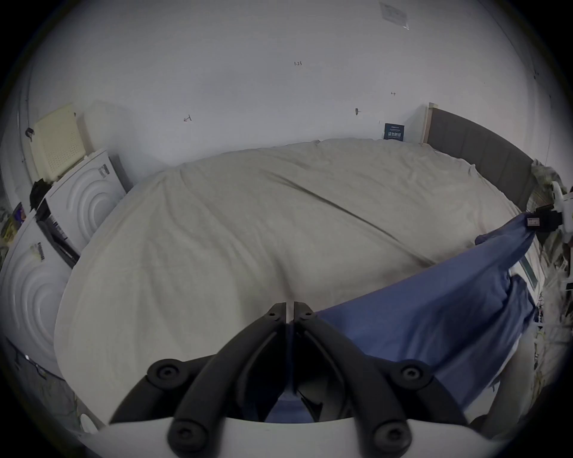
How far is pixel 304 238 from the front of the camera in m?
0.330

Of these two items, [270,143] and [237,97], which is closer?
[237,97]

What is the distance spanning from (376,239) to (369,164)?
0.399 meters

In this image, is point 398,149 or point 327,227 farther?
point 398,149

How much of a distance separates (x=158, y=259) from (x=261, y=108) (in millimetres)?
862

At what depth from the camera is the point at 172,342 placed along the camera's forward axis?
194mm

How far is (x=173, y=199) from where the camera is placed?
50.8 cm

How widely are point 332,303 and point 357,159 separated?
0.584 meters

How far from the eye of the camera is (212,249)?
1.076 ft

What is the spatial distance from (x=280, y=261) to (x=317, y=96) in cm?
92.1

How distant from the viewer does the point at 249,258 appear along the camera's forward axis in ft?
1.008

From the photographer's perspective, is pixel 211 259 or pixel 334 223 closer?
pixel 211 259

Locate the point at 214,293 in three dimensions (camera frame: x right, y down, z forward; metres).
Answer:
(-0.122, 0.108, 0.258)

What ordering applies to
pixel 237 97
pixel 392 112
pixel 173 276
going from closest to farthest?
pixel 173 276 < pixel 237 97 < pixel 392 112

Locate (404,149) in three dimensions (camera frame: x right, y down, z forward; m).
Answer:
(0.648, -0.440, 0.723)

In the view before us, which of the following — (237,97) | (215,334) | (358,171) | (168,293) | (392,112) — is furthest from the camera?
(392,112)

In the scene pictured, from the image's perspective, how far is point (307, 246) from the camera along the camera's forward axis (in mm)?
316

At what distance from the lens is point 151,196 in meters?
0.567

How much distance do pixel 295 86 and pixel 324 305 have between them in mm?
986

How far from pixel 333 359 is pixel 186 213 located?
0.494 meters

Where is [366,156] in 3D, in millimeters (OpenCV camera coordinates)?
(337, -307, 630)

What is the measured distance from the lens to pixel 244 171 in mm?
593

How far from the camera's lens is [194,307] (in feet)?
0.787
